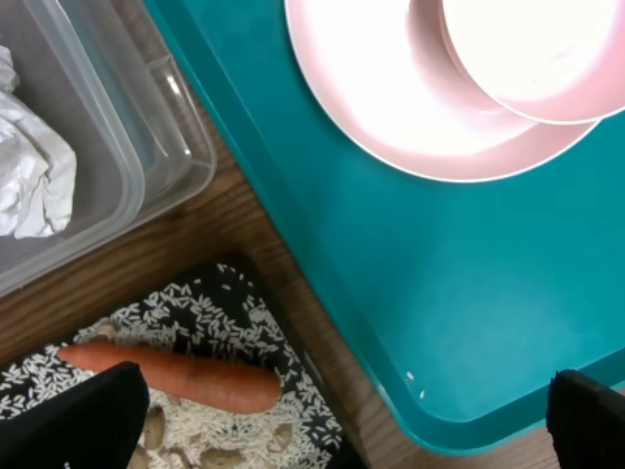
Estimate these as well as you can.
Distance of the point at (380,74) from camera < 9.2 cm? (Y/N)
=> N
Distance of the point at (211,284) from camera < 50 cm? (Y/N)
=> Y
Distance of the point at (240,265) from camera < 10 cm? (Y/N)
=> N
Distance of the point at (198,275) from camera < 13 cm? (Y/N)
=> N
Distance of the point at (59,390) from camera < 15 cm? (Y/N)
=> N
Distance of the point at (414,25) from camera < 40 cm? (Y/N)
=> Y
